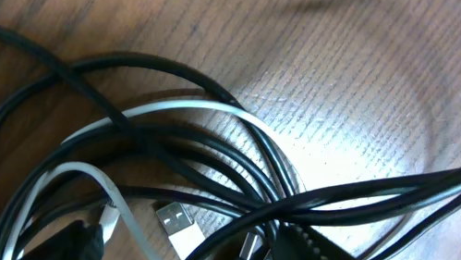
So how far away from us is the flat white plug near (173, 220) in this picture? (in inches) Round it. Number only.
Answer:
5
am I lined up on the flat white plug near (173, 220) to within 0.5 in
Reply YES or NO.
Answer:
NO
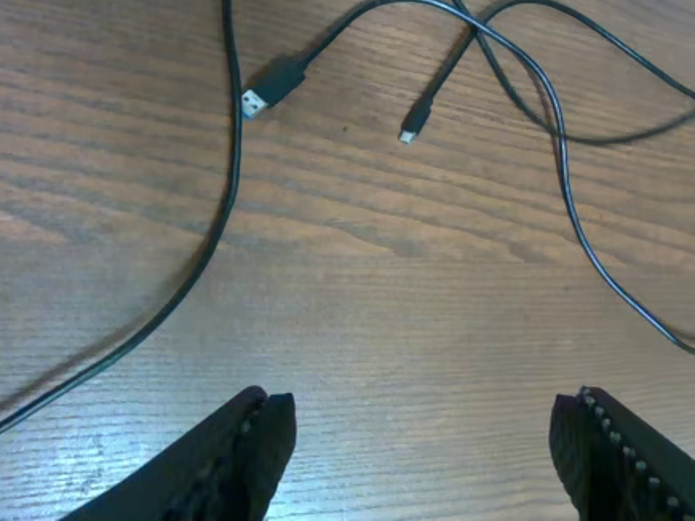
So how far away from us is the small plug near (409, 131) in this picture? (in inches) Round it. Number only.
Answer:
12
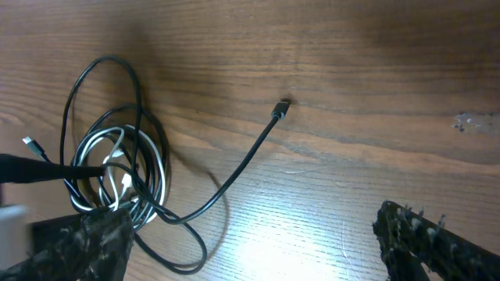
So how far away from us is the black plug near (282, 107) in this picture? (in inches) Round it. Number only.
Answer:
9
